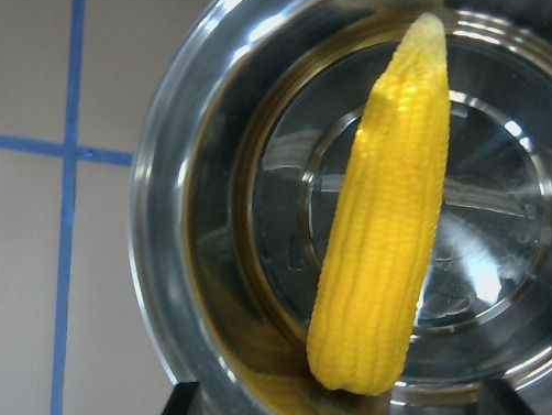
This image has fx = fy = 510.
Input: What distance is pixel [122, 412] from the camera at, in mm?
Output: 365 millimetres.
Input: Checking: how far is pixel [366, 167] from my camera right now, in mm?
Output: 222 millimetres.
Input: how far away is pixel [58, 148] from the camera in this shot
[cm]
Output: 35.6 centimetres.
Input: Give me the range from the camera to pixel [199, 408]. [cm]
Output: 14.1 centimetres.
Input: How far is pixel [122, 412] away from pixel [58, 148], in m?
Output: 0.191 metres.
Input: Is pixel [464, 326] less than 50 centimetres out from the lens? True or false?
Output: True.
